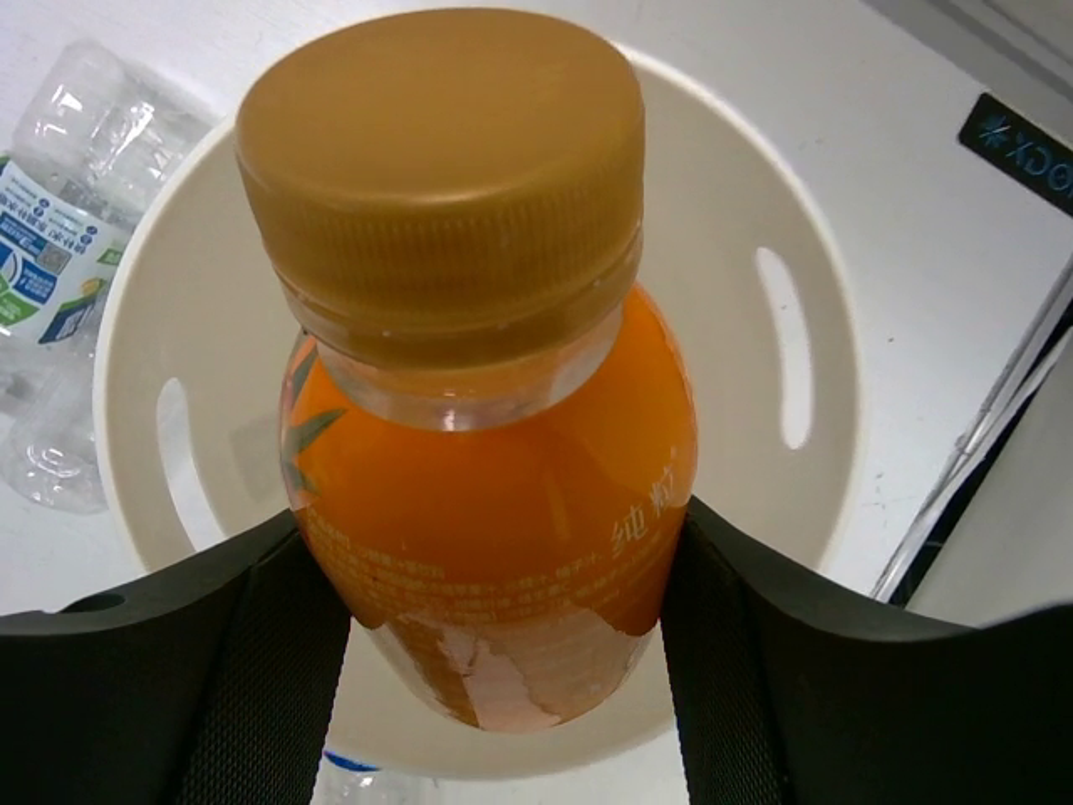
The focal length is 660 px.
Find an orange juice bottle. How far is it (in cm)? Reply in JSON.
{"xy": [490, 428], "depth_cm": 8.2}
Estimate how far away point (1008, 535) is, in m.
0.463
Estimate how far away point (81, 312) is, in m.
0.342
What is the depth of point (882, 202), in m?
0.409
